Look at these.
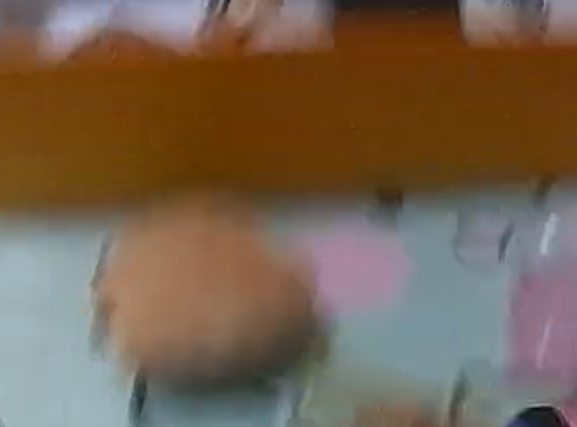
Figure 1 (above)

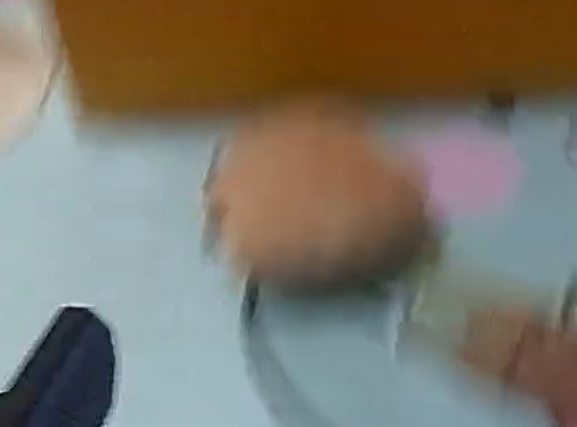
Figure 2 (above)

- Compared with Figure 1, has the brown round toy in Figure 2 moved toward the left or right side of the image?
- right
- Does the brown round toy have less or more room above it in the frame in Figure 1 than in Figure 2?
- more
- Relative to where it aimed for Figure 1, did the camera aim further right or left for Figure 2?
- left
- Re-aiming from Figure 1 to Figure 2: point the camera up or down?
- down
